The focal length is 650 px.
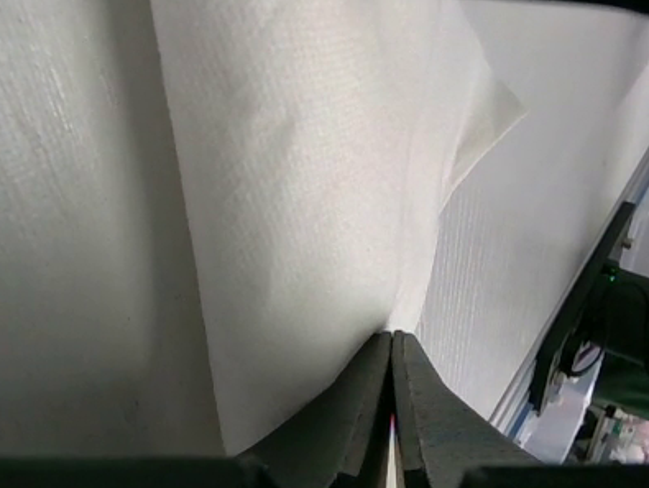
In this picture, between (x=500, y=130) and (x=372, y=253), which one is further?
(x=500, y=130)

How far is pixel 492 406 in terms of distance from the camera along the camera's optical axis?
0.33 meters

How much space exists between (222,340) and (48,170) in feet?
0.16

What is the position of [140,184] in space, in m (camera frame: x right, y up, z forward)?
(-0.026, 0.008, 0.092)

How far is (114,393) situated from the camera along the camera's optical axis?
0.317 feet

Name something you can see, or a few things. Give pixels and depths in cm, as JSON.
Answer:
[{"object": "napkin", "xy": [291, 165], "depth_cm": 11.2}]

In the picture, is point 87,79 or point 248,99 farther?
point 248,99

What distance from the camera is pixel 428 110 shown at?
0.537ft

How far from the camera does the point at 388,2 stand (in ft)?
0.42

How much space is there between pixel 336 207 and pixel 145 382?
4.8cm

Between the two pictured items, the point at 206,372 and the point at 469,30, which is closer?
the point at 206,372

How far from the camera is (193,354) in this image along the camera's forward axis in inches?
4.44

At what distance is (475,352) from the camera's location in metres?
0.27

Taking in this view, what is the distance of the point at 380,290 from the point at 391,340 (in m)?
0.02

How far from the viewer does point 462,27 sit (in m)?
0.17

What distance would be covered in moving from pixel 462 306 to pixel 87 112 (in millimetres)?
181

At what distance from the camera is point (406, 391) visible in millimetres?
105

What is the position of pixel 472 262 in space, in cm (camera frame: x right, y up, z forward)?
(5.2, -0.6, 23.2)
